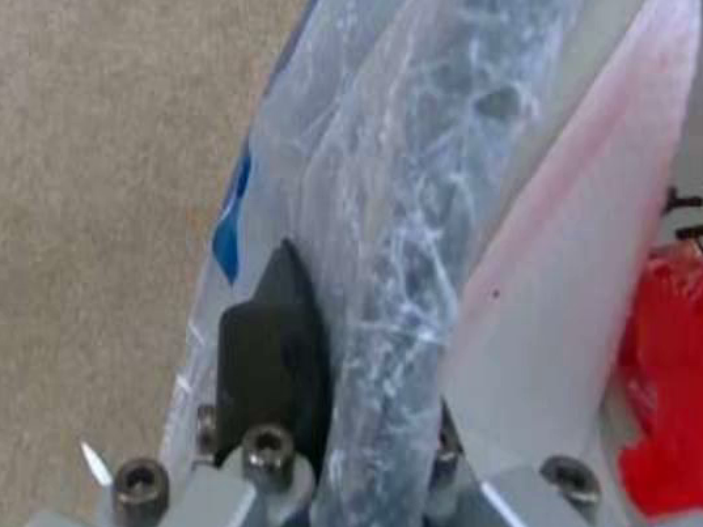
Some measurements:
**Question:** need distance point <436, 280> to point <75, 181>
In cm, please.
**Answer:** 41.1

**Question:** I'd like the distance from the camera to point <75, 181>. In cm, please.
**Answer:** 43.8

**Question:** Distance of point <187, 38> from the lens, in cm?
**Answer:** 48.6

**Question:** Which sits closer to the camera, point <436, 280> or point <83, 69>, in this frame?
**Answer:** point <436, 280>

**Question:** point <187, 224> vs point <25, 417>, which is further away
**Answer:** point <187, 224>

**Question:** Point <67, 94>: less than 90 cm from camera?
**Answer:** Yes

